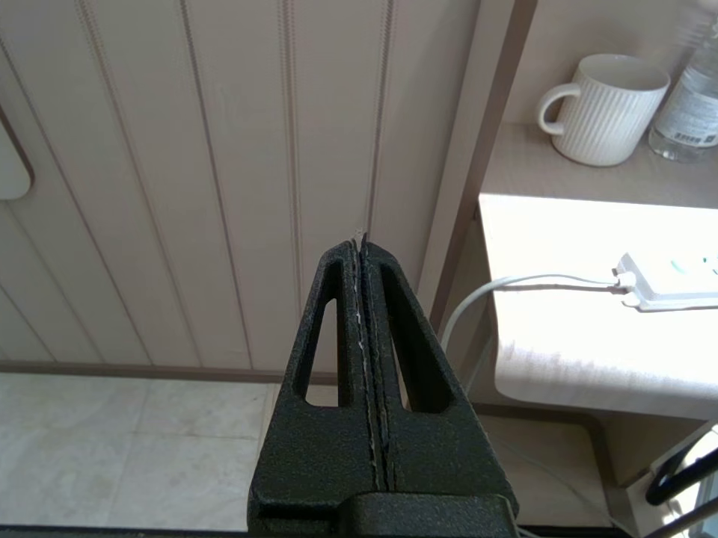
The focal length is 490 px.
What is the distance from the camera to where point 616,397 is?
0.427 metres

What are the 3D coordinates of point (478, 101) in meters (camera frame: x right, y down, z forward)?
(0.116, -0.165, 0.496)

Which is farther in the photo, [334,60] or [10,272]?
[10,272]

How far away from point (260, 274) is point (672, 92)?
647 millimetres

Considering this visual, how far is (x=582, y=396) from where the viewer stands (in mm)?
429

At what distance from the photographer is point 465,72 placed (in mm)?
595

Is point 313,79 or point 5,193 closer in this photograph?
point 313,79

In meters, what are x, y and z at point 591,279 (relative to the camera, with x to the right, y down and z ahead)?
(0.207, 0.010, 0.458)

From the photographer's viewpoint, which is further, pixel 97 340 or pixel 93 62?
pixel 97 340

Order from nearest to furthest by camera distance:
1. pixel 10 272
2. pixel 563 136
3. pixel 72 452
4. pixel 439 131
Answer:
pixel 563 136 < pixel 439 131 < pixel 10 272 < pixel 72 452

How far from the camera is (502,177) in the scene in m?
0.559

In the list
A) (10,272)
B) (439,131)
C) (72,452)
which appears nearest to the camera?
(439,131)

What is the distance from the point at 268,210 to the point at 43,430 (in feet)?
2.497

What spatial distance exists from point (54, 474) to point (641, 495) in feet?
4.032

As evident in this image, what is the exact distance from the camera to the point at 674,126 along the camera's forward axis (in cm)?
57.8

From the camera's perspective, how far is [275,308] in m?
0.952

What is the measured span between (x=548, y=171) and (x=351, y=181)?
28.1 centimetres

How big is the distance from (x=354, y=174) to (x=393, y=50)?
18.6 cm

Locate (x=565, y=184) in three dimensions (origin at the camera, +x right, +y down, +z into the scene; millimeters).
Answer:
(223, -92, 556)

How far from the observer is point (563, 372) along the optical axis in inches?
16.46

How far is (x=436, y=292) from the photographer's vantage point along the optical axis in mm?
675

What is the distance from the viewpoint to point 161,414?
105.3 cm

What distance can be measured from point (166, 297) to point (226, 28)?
1.771 feet
